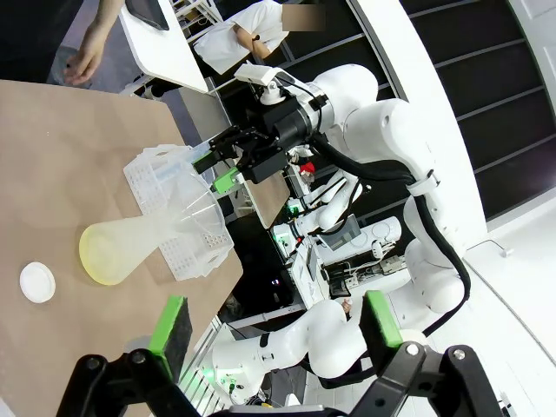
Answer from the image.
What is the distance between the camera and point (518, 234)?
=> 379 cm.
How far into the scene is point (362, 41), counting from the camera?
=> 392 cm.
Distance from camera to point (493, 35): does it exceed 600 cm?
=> No.
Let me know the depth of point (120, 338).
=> 43 cm.
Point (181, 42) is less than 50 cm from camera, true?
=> No.
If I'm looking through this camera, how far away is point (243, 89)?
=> 444 cm.
